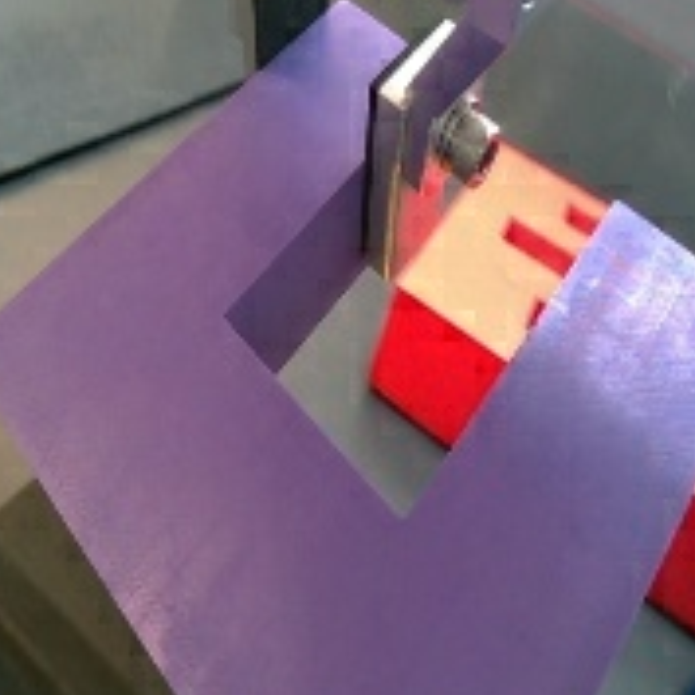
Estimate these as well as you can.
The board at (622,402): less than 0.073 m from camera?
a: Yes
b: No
b
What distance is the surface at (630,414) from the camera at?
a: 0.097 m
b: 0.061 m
a
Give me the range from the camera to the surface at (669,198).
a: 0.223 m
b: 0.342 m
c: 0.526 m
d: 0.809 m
c
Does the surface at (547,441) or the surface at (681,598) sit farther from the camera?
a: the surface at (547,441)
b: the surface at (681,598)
b
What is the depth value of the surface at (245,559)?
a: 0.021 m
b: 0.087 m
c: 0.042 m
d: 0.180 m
b
